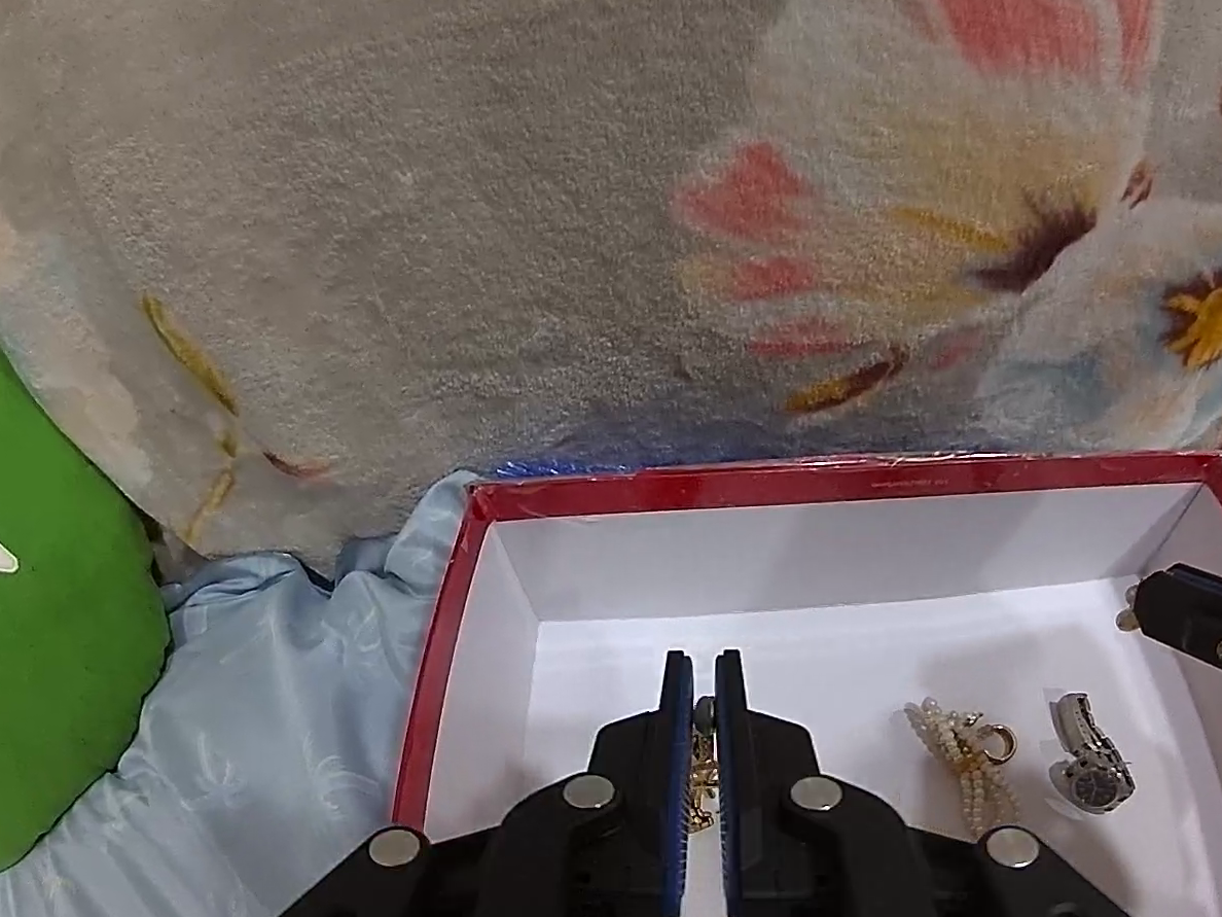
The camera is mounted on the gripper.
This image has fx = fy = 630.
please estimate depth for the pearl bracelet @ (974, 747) It's about 218 millimeters away.
